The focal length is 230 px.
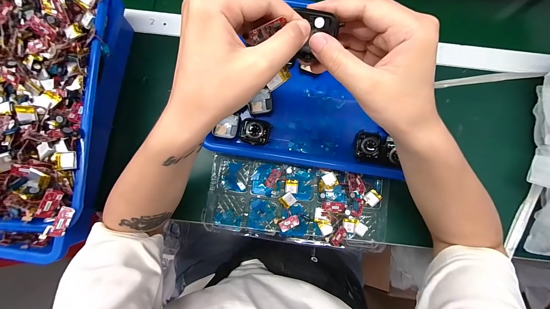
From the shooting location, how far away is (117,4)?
0.329 m

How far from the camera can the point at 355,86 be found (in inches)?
6.67

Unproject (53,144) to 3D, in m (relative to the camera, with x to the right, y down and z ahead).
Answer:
(-0.251, -0.011, 0.262)

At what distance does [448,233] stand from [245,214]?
26.2 centimetres

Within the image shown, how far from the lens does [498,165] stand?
1.181ft

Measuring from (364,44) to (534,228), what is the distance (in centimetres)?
38.1

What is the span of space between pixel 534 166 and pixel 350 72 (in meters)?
0.368

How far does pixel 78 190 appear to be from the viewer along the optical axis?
0.261 metres

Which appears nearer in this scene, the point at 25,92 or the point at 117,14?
the point at 25,92

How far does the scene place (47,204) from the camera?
24.9 centimetres

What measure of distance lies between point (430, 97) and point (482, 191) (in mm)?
149

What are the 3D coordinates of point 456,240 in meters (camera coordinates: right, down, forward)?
(0.217, 0.103, 0.277)

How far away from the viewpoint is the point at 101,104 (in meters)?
0.320

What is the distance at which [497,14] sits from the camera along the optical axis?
0.752 meters

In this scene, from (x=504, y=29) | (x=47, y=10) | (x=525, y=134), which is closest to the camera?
(x=47, y=10)

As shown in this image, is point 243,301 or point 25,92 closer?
point 243,301

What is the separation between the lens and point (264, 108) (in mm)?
353

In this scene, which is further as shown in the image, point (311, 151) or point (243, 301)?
point (311, 151)

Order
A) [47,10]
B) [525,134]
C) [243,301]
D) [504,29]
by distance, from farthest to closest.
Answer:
[504,29]
[525,134]
[47,10]
[243,301]

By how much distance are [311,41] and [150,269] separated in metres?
0.270

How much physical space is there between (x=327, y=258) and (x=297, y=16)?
420 mm

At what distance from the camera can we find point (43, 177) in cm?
25.5

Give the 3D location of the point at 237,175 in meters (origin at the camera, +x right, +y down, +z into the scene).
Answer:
(-0.058, 0.032, 0.355)
